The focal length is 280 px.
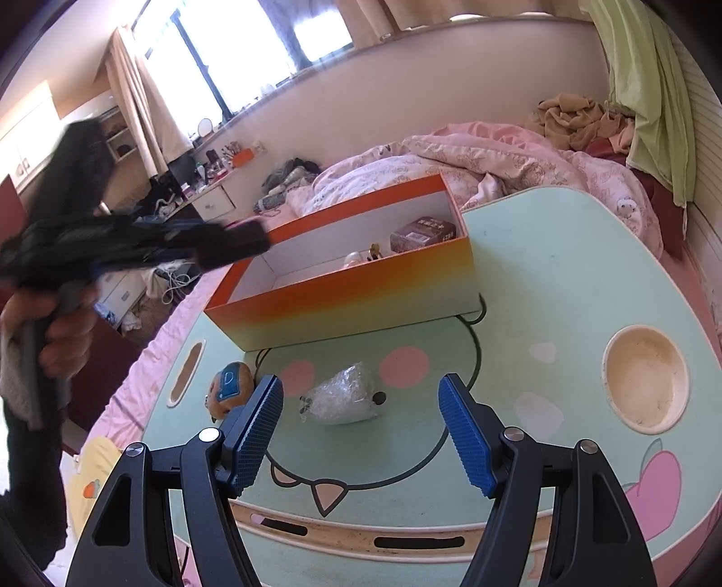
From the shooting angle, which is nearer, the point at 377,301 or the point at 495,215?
the point at 377,301

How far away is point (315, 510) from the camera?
0.141 metres

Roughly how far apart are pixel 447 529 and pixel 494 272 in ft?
0.654

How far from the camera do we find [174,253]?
12.8 centimetres

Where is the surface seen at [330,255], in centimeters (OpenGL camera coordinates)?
(-3.7, 6.2, -33.1)

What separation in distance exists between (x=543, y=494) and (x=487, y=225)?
25.6 cm

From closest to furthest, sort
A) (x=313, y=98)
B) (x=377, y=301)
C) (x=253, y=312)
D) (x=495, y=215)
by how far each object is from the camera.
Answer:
(x=377, y=301), (x=253, y=312), (x=495, y=215), (x=313, y=98)

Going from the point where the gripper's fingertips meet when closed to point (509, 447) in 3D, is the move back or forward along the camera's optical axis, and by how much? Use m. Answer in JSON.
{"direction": "back", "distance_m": 0.065}

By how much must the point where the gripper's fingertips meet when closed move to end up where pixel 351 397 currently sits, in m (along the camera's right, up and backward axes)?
(-0.006, -0.018, -0.033)

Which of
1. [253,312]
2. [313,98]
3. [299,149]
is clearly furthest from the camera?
[299,149]

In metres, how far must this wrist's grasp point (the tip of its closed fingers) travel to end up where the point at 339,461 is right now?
0.074

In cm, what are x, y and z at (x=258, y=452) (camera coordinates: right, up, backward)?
(-3.4, -4.8, -7.9)

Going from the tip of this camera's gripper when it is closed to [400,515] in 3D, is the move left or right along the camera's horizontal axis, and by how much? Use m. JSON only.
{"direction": "right", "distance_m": 0.021}

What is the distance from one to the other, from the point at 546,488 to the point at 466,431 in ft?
0.284

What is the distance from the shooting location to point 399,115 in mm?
1050

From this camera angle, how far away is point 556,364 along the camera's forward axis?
14.4cm

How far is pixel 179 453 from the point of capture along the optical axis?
0.209 feet

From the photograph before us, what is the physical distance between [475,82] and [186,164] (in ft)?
6.464

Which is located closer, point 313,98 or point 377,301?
point 377,301

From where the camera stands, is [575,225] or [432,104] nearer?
[575,225]

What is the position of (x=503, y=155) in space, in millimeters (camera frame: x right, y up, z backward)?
(229, 242, -355)

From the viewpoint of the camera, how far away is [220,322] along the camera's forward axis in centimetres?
24.5

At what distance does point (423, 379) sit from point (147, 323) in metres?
2.077

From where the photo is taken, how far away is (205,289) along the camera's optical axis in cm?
105.7

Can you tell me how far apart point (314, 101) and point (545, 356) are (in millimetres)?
1493

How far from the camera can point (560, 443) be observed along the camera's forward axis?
0.112m

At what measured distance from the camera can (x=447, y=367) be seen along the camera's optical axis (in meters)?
0.180
